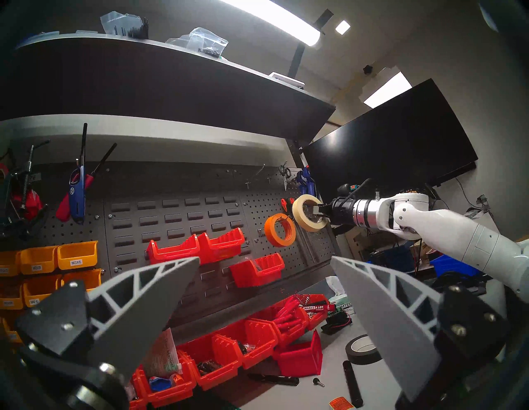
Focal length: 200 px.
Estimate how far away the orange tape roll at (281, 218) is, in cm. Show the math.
Real size: about 11.5 cm
Opposite edges: (274, 214), (285, 246)
Apparent size = sqrt((285 - 274)^2 + (246 - 214)^2) = 34 px
Distance = focal length * real size / apparent size = 200 * 11.5 / 34 = 67.6 cm
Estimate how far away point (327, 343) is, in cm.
58.2
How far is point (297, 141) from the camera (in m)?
1.162
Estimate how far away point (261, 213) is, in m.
0.831
